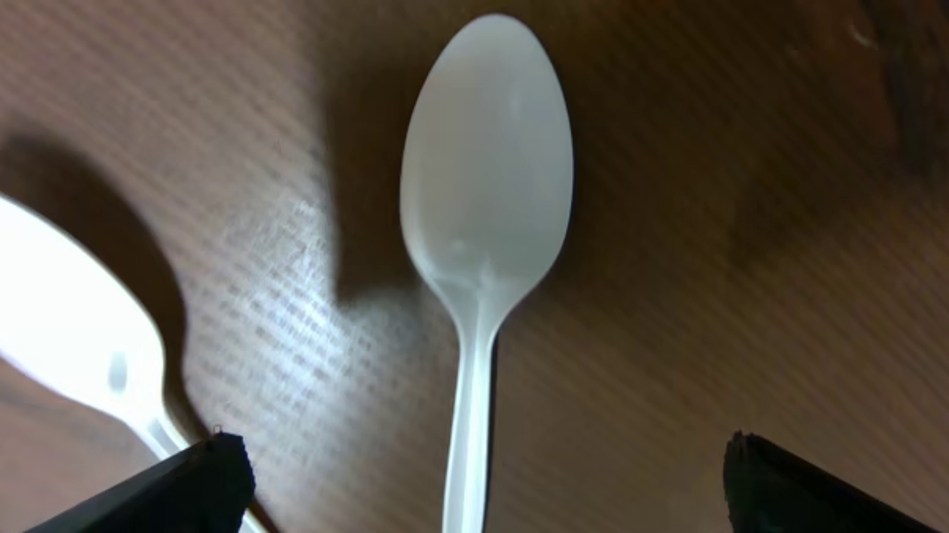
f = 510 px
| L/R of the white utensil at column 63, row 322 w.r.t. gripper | Left. |
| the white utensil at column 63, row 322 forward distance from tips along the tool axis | 33 mm. |
